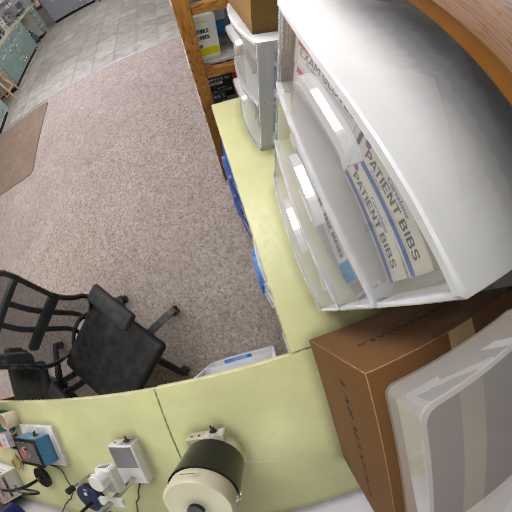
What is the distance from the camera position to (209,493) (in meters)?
0.436

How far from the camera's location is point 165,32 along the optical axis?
7.552 ft

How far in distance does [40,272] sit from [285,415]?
7.085 ft

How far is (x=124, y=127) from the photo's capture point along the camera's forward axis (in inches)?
76.69

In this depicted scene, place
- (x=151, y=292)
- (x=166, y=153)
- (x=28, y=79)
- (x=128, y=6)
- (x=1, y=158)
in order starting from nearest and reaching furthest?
1. (x=151, y=292)
2. (x=166, y=153)
3. (x=1, y=158)
4. (x=28, y=79)
5. (x=128, y=6)

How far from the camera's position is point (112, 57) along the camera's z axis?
7.409 feet

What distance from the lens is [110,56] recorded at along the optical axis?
2.270 m

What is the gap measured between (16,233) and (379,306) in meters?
2.886

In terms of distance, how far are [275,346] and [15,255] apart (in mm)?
2441

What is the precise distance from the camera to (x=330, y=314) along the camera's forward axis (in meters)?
0.816

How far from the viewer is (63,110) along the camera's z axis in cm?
210.0

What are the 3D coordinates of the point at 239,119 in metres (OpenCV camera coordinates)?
(-0.068, -0.566, 0.994)

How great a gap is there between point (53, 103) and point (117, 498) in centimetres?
370.8

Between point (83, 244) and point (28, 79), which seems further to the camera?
point (28, 79)

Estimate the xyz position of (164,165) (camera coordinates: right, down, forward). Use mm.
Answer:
(-690, -682, 1828)

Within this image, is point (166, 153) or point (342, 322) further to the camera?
point (166, 153)

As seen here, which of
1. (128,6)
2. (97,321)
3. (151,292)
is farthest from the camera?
(128,6)

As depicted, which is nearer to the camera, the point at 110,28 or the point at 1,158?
the point at 1,158

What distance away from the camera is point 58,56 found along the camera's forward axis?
2.471 meters

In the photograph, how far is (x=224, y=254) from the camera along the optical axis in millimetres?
1661

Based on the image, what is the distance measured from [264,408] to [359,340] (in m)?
0.434

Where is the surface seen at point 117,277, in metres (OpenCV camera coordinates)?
(-0.962, 0.149, 1.657)

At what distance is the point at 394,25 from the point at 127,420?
1.276 metres
